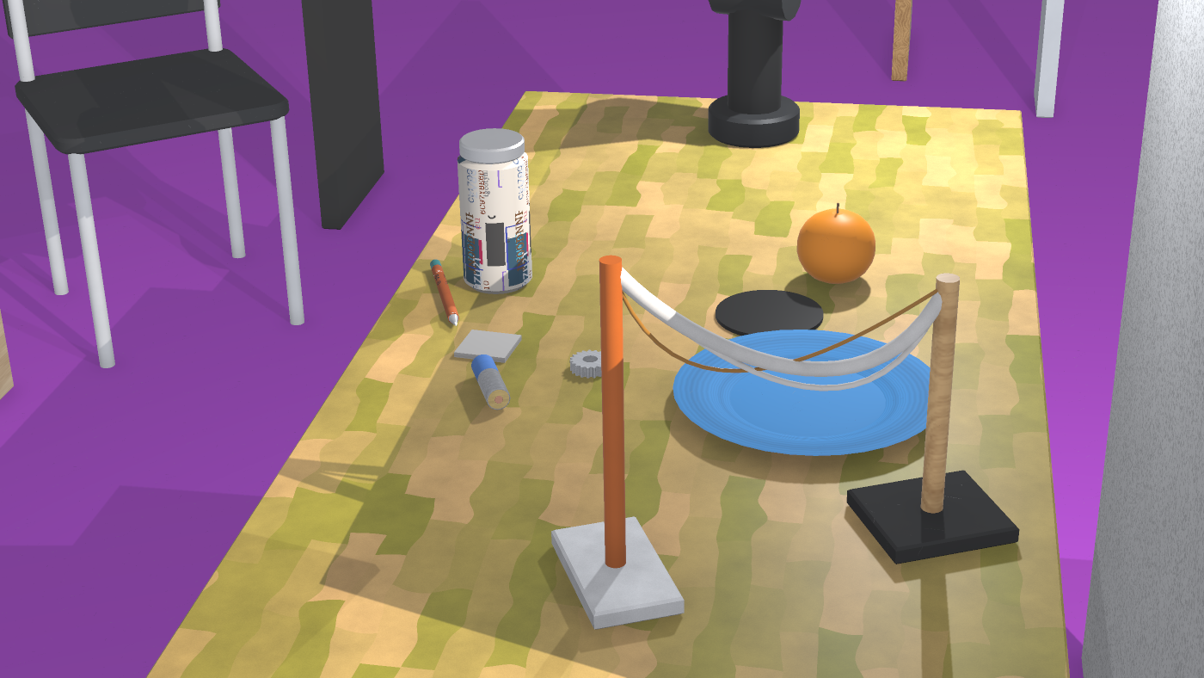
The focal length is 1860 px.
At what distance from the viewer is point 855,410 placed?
161.0cm

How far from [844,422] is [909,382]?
3.43 inches

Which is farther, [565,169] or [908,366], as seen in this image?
[565,169]

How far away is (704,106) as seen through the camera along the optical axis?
2.35 metres

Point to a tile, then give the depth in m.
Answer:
[488,345], 1.734 m

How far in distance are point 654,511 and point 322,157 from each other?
2.71 metres

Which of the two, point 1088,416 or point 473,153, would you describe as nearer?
point 473,153

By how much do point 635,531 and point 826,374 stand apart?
0.638 feet

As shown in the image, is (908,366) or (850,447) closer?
(850,447)

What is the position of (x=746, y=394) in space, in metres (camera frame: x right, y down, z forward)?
(0.128, 0.049, 1.640)

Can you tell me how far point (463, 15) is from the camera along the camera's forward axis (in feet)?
18.40

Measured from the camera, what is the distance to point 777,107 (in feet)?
7.28

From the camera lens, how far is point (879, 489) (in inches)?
57.88

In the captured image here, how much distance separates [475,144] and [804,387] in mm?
558

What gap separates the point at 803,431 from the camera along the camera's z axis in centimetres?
157.8

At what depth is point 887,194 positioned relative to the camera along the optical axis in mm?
2067

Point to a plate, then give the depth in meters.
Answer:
(801,411), 1.610 meters

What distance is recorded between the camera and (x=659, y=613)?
133.8cm

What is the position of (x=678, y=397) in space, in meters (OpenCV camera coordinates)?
(0.067, 0.051, 1.615)
